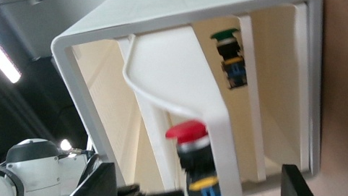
What is the green-capped button located at column 224, row 35's position relative to the fingertips, in the tool frame in mm? 22 mm right, 93 mm up and 208 mm forward
wrist camera vertical offset from the gripper axis to the red button located at column 187, row 132
(Unit: mm) 15 mm up
What's the approach distance from the fingertips to the red button located at column 187, row 132 in mm? 43 mm
Right or left: which way to slide the gripper toward the red button located at column 187, row 132? left
